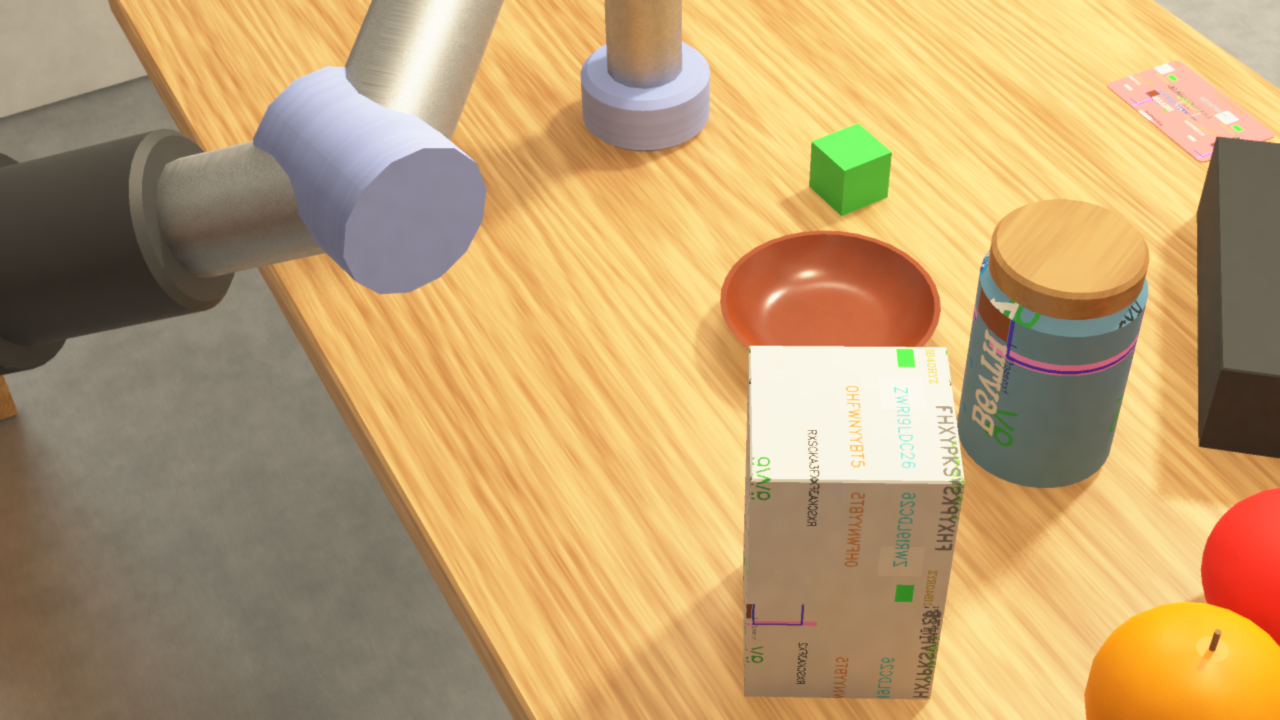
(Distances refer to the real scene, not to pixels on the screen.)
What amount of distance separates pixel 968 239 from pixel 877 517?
323mm

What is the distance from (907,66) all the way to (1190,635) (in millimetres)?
484

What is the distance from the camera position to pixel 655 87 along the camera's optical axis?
945 mm

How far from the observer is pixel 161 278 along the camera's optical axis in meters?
0.579

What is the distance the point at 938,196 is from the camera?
92.4 centimetres

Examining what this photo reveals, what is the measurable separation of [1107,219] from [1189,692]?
0.212 meters

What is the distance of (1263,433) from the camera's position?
77.0 centimetres

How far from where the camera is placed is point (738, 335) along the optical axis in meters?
0.816

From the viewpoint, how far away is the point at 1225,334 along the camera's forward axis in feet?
2.510

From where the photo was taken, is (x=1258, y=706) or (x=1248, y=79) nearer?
(x=1258, y=706)

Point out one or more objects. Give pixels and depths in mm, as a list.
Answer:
- box (848, 520): 613 mm
- card (1187, 108): 976 mm

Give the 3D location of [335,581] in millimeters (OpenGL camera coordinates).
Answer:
(-351, -255, -1951)

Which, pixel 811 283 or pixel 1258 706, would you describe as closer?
pixel 1258 706

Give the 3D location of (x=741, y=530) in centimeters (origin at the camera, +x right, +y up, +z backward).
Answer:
(4.5, -7.6, -75.6)

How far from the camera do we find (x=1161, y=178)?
0.931m

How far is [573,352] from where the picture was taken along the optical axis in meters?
0.842

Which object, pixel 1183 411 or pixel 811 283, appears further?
pixel 811 283

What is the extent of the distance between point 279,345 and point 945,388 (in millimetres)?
1716
